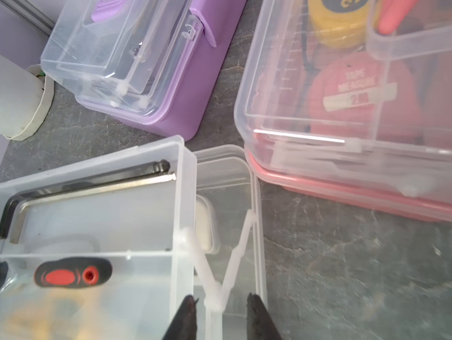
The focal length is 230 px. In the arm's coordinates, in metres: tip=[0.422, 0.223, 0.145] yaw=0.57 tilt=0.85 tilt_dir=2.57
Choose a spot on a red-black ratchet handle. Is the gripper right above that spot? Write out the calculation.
Red-black ratchet handle: pixel (73, 273)
Going straight down, the gripper lands at: (280, 282)
Error right in the image: about -0.106 m
Error up in the image: about 0.010 m
Image right, in the arm's axes = (cos(yaw), sin(yaw)) = (cos(0.57), sin(0.57)) = (0.842, 0.540)
Image up, in the arm's axes = (-sin(yaw), cos(yaw)) = (-0.540, 0.842)
Move = error right * image right + error up * image up = -0.106 * (0.842, 0.540) + 0.010 * (-0.540, 0.842) = (-0.095, -0.049) m
Target = tip + move = (0.422, 0.223) + (-0.095, -0.049) = (0.327, 0.174) m
Length of the move = sqrt((-0.095)^2 + (-0.049)^2) = 0.107 m
Lined up (within 0.02 m)? 0.107 >= 0.02, so no
